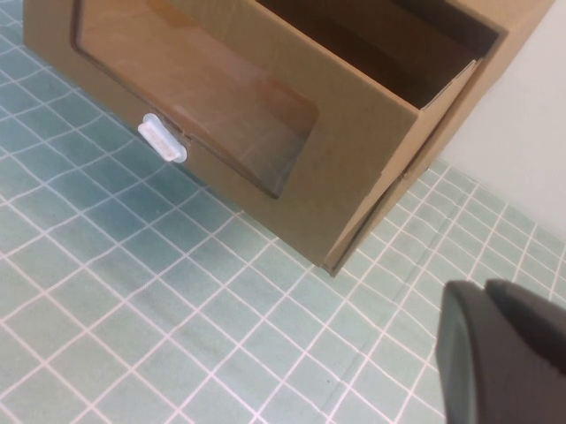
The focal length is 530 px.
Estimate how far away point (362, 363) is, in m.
0.486
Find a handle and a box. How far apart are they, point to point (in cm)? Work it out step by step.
Handle: pixel (162, 140), depth ≈ 34.9 cm
Box: pixel (353, 123), depth ≈ 28.0 cm
Difference in the image plane ≈ 11.5 cm
Depth difference = 34.9 − 28.0 = 6.9 cm
Total distance = √(difference in the image plane² + depth difference²) = √(11.5² + 6.9²) = 13.4 cm
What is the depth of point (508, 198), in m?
0.760
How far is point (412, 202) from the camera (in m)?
0.687
